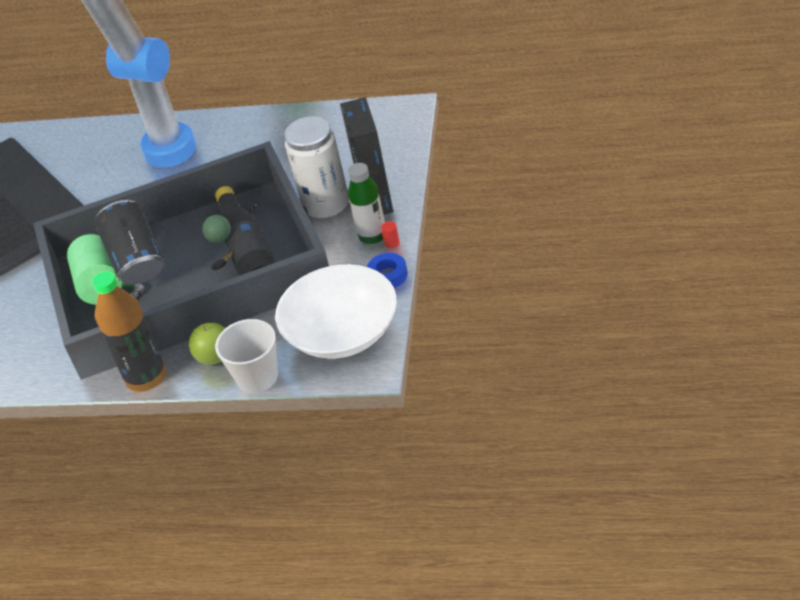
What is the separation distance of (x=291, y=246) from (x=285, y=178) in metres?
0.108

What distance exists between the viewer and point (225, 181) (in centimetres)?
213.9

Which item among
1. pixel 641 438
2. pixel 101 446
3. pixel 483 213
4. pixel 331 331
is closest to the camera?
pixel 331 331

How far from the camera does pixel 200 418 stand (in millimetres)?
2667

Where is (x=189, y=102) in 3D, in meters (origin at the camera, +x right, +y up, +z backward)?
(-0.561, 0.526, -3.470)

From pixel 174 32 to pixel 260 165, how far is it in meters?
1.727

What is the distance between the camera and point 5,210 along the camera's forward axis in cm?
221.2

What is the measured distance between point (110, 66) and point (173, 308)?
18.93 inches

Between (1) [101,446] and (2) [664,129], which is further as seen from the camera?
(2) [664,129]

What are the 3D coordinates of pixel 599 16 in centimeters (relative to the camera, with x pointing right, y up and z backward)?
(53.0, 75.3, -346.1)

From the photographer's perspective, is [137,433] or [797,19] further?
[797,19]

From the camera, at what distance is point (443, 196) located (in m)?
3.041

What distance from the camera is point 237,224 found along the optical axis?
2.015m

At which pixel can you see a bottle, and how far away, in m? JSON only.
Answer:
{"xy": [365, 204], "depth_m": 1.973}

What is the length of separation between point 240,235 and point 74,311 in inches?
11.28

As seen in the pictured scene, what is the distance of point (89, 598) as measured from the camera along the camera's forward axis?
2.395 meters

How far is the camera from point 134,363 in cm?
184.0

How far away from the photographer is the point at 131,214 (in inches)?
76.96
